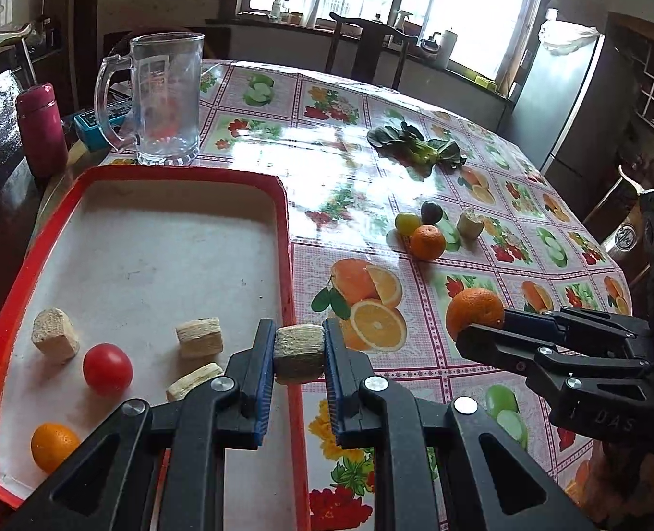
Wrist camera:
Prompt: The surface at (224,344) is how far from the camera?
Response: Roughly 7.2 inches from the viewpoint.

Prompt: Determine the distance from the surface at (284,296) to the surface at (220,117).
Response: Estimated: 12.4 inches.

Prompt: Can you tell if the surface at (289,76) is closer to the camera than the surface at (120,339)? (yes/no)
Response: No

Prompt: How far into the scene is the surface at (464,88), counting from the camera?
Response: The camera is 55.6 inches from the surface at (464,88).

